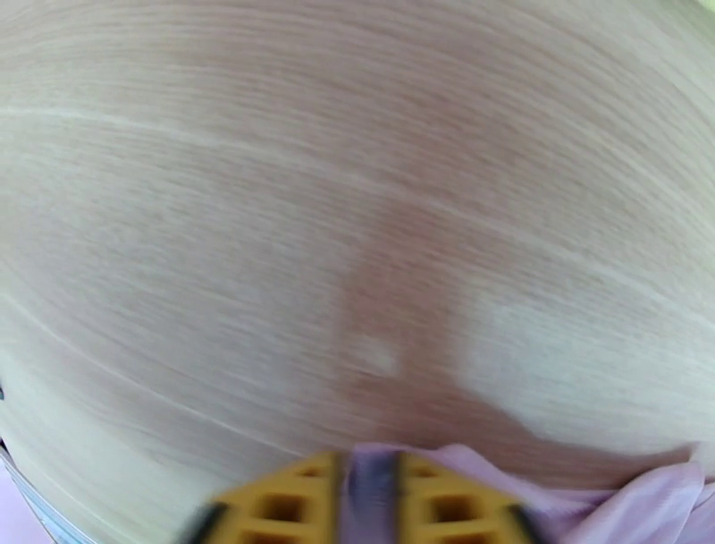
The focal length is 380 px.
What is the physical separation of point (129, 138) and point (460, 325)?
0.357ft

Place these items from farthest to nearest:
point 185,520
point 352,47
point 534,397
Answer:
point 185,520 → point 534,397 → point 352,47

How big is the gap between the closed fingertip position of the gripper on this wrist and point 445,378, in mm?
30

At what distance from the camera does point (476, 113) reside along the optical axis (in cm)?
7.7

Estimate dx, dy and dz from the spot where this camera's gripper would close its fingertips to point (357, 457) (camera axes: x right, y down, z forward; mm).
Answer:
(-4, 8, 19)

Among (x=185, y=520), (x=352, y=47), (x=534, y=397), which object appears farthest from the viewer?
(x=185, y=520)

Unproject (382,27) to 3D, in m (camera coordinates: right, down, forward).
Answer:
(0.004, -0.059, 0.073)

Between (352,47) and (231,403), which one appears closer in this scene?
(352,47)

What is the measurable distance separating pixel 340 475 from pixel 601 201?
0.091m

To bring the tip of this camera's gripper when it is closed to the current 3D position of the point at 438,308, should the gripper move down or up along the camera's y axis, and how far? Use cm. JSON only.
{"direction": "up", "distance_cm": 4.1}

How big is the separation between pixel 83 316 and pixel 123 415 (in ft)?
0.152

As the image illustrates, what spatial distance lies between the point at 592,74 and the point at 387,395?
0.104 meters

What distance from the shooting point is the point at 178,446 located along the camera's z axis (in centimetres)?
12.5

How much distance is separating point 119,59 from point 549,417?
6.90 inches

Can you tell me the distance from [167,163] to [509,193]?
90 millimetres

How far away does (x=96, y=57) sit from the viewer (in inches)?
3.14

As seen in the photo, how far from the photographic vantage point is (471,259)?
0.088 metres

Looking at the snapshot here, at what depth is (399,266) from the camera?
91 millimetres

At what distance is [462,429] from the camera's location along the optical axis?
0.105 meters

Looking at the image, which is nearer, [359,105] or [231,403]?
[359,105]

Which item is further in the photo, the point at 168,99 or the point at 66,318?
the point at 66,318

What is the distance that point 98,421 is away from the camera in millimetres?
132

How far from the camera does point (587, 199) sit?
0.079 metres

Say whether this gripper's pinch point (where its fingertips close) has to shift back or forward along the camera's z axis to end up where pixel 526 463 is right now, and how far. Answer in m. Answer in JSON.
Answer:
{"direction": "forward", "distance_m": 0.017}

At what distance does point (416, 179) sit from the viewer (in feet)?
0.276

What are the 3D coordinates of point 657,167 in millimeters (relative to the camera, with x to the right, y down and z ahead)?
(80, -30, 73)

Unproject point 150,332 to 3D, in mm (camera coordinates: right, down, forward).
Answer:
(-71, 18, 108)
